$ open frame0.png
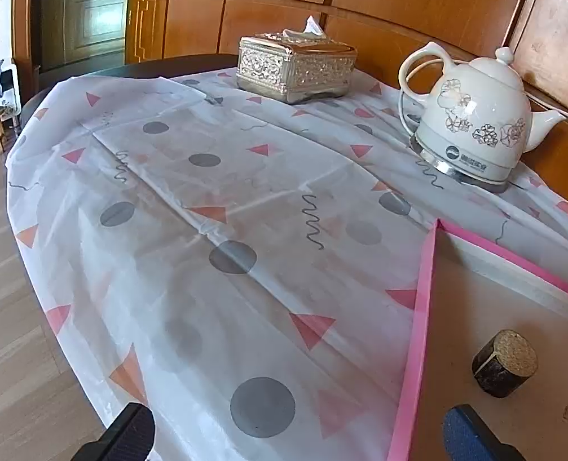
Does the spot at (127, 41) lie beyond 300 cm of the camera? no
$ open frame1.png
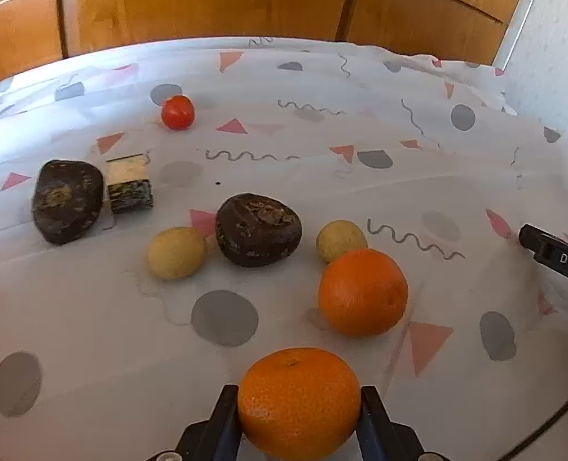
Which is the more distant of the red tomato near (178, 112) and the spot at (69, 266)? The red tomato near (178, 112) is the more distant one.
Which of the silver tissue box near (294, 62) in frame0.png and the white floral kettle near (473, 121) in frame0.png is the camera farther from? The silver tissue box is more distant.
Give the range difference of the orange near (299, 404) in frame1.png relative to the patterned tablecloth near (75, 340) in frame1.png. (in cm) Looks like -4.0 cm.
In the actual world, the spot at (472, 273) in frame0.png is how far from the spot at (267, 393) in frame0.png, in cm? Roughly 19.7 cm in a straight line.
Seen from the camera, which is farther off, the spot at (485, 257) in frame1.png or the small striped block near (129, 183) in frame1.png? It's the spot at (485, 257) in frame1.png.
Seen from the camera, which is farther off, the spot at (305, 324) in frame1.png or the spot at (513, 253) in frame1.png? The spot at (513, 253) in frame1.png is deeper.
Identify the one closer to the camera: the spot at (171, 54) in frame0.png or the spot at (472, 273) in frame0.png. The spot at (472, 273) in frame0.png is closest.
